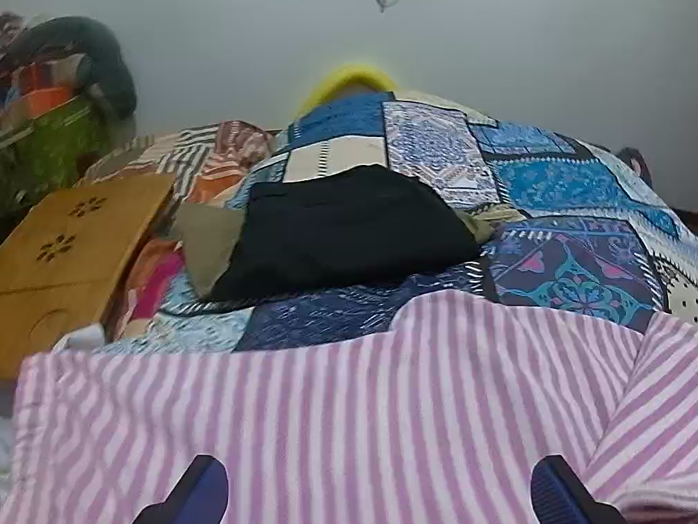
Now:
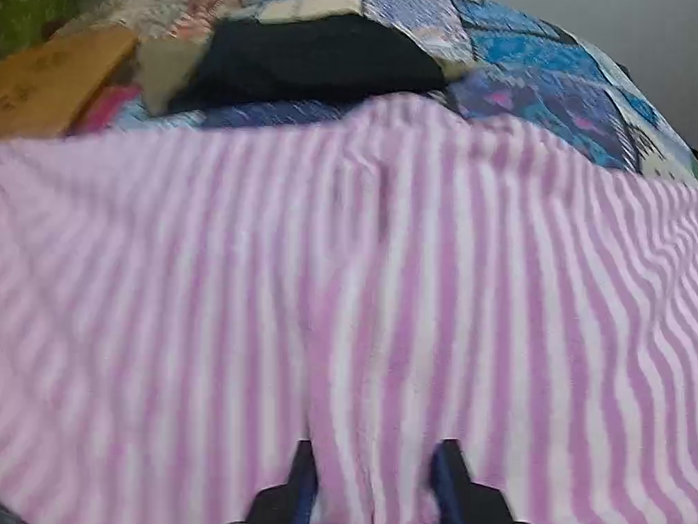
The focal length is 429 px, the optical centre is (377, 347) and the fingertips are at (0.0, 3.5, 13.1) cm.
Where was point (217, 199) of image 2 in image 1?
[287, 436]
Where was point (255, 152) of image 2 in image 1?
[318, 384]
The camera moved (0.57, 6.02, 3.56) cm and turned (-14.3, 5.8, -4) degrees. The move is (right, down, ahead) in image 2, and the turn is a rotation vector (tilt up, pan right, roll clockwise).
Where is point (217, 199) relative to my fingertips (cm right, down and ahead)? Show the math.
In image 1: (287, 436)
Lens distortion: too large to triangulate
Depth by eye ≈ 18.5 cm
Right of the camera ≈ -7.6 cm
Down from the camera ≈ -7.0 cm
Offset = (right, down, depth) − fingertips = (-7.6, -7.0, 18.5) − (0.0, 3.5, 13.1) = (-7.6, -10.5, 5.4) cm
Between the fingers? no
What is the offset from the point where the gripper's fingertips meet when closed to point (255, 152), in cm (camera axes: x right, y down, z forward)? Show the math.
In image 1: (318, 384)
Lens distortion: too large to triangulate
Depth by eye ≈ 20.9 cm
Right of the camera ≈ -6.6 cm
Down from the camera ≈ -10.6 cm
Offset = (right, down, depth) − fingertips = (-6.6, -10.6, 20.9) − (0.0, 3.5, 13.1) = (-6.6, -14.1, 7.8) cm
Between the fingers? no
